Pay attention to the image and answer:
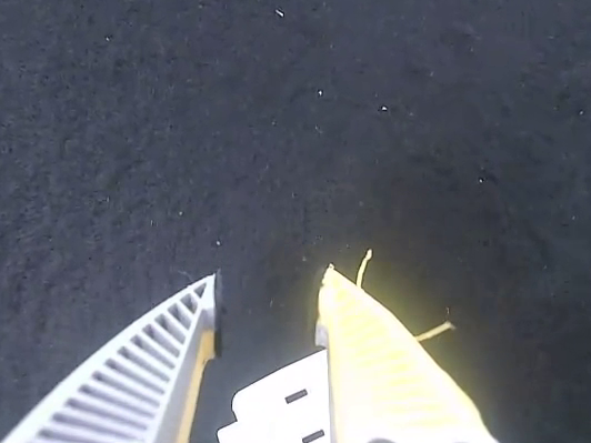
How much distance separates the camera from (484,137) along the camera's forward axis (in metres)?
0.208

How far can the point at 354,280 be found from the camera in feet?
0.590

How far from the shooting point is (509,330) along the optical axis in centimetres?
17.9

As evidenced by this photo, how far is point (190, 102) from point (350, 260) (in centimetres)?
8.9

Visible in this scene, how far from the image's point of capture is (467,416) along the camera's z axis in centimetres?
8.1

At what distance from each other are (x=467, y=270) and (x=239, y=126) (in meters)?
0.101

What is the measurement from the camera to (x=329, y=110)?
205 millimetres

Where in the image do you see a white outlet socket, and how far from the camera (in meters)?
(279, 428), 0.143 meters

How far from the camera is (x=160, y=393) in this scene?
8.8 cm

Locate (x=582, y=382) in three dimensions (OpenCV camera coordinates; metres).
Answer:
(0.096, 0.054, 0.175)

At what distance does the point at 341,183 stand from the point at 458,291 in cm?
5.7

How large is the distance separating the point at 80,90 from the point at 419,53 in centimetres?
14.1

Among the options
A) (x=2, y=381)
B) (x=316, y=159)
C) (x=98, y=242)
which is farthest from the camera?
(x=316, y=159)

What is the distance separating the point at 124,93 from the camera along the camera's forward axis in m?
0.198

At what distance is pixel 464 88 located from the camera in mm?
216

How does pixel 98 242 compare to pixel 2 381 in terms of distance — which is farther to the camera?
pixel 98 242

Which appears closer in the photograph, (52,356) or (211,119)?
(52,356)

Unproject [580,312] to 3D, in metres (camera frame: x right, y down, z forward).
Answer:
(0.100, 0.032, 0.184)
